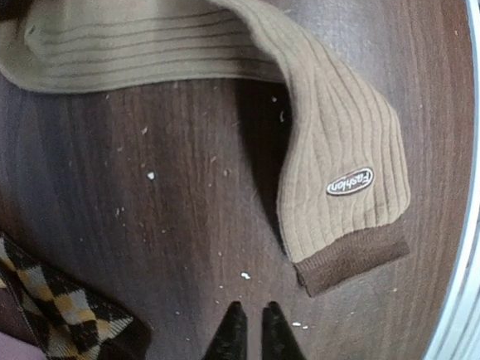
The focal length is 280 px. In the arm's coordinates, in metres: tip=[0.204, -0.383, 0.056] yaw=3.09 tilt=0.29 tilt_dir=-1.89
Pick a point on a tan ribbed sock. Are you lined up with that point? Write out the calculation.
Tan ribbed sock: at (345, 182)
Spot straight below the gripper: (247, 256)
Gap right in the picture ≈ 0.047 m
Gap up in the picture ≈ 0.041 m
Picture right, in the arm's axes = (cos(yaw), sin(yaw)) = (cos(3.09), sin(3.09)) = (-0.999, 0.052)
Picture up, in the arm's axes = (-sin(yaw), cos(yaw)) = (-0.052, -0.999)
Move = gap right × picture right + gap up × picture up = 0.047 × (-0.999, 0.052) + 0.041 × (-0.052, -0.999) = (-0.049, -0.039) m
Target = tip + move = (0.204, -0.383) + (-0.049, -0.039) = (0.155, -0.422) m
Distance to move = √((-0.049)² + (-0.039)²) = 0.063 m
Lined up (within 0.02 m)? 0.063 ≥ 0.02, so no
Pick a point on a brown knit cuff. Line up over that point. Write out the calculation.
Brown knit cuff: at (363, 250)
Spot straight below the gripper: (247, 256)
Gap right in the picture ≈ 0.066 m
Gap up in the picture ≈ -0.001 m
Picture right, in the arm's axes = (cos(yaw), sin(yaw)) = (cos(3.09), sin(3.09)) = (-0.999, 0.052)
Picture up, in the arm's axes = (-sin(yaw), cos(yaw)) = (-0.052, -0.999)
Move = gap right × picture right + gap up × picture up = 0.066 × (-0.999, 0.052) + (-0.001) × (-0.052, -0.999) = (-0.066, 0.004) m
Target = tip + move = (0.204, -0.383) + (-0.066, 0.004) = (0.138, -0.379) m
Distance to move = √((-0.066)² + 0.004²) = 0.066 m
Lined up to begin with (within 0.02 m)? 0.066 ≥ 0.02, so no
